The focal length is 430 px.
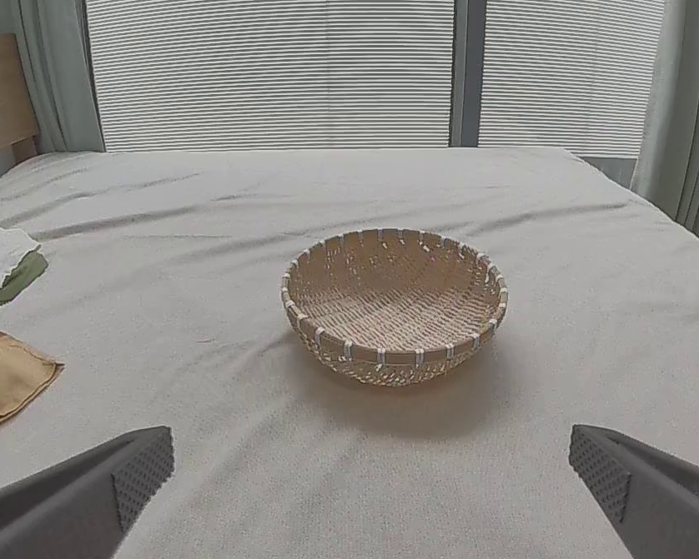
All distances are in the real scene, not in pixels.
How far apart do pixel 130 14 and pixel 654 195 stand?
6.694 ft

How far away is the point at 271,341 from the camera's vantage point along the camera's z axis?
1.815ft

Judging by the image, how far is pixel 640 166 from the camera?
1.378 metres

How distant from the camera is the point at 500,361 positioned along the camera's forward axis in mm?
502

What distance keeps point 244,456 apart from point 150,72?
4.790 feet

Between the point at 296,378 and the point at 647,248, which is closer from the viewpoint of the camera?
the point at 296,378

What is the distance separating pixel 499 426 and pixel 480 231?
47.3 cm

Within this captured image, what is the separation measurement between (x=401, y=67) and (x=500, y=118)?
15.42 inches

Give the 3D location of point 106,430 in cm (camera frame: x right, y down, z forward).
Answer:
(-26.2, 16.9, 43.0)

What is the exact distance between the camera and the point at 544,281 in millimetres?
652

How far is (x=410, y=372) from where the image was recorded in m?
0.433

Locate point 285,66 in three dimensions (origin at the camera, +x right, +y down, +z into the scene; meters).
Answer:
(-0.229, -0.734, 1.377)

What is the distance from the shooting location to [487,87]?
1.329 m

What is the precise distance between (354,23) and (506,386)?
4.292ft

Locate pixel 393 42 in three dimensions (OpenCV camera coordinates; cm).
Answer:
(14.8, -81.2, 134.4)

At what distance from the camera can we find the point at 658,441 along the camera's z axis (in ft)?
1.232

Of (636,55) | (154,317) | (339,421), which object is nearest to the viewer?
(339,421)

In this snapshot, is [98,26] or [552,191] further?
[98,26]

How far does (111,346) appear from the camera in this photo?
1.788 feet

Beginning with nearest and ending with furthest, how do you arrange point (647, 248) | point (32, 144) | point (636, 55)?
point (647, 248) → point (636, 55) → point (32, 144)

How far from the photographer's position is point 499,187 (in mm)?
1029

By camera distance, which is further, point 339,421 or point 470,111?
point 470,111

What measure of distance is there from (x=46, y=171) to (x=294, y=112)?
2.851 ft
